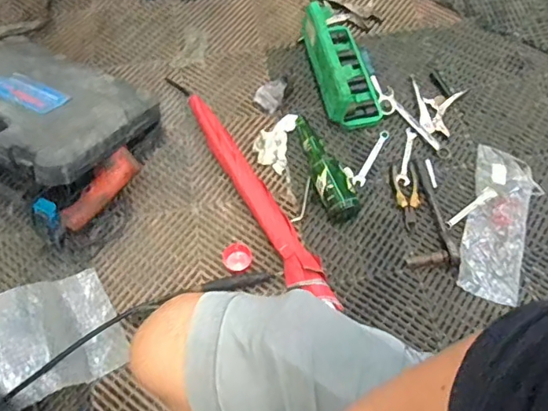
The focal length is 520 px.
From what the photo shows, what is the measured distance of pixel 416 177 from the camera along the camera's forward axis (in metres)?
1.069

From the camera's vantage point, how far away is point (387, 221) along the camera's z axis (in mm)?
1037

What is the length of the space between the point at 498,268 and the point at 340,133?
42.4 centimetres

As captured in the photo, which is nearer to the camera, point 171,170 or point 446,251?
point 446,251

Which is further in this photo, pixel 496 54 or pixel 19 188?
pixel 496 54

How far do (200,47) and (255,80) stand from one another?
16.4 centimetres

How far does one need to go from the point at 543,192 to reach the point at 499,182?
0.304 ft

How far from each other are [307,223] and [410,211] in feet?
0.678

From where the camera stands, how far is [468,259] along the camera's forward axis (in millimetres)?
998

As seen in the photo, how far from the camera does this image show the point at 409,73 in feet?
4.041

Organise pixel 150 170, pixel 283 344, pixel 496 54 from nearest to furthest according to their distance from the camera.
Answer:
pixel 283 344
pixel 150 170
pixel 496 54

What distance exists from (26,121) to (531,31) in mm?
1143

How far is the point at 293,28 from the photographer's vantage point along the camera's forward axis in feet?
4.223

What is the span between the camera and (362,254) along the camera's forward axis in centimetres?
101.4

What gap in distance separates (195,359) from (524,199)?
79.7 centimetres

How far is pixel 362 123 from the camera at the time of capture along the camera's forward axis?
1.139m

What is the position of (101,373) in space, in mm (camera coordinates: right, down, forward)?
(-295, 288, 919)

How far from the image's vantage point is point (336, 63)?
106.6 cm

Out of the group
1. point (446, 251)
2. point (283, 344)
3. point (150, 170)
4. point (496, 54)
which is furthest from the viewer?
point (496, 54)

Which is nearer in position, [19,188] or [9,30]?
[19,188]

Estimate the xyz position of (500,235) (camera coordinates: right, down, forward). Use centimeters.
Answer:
(44.5, 5.8, 101.4)

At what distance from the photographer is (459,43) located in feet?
4.091

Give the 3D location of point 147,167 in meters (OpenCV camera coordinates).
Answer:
(-0.263, -0.079, 1.096)
